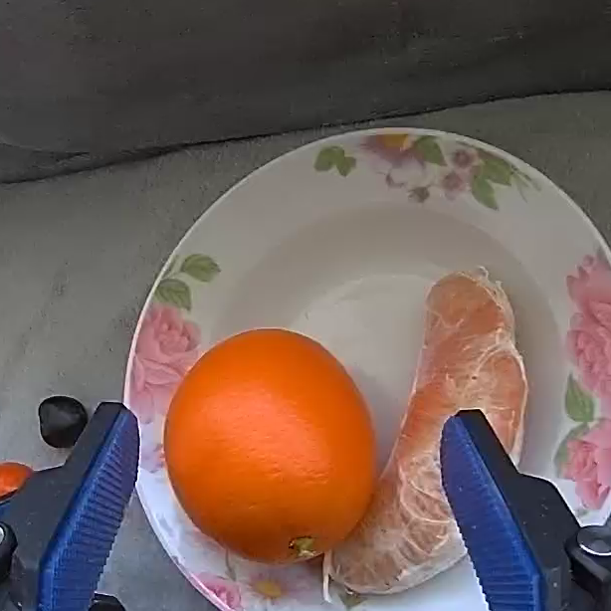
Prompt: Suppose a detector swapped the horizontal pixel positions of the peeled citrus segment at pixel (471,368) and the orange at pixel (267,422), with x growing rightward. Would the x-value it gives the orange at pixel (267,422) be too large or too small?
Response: Too large.

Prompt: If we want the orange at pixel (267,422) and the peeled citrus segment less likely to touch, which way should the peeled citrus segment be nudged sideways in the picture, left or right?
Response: Right.

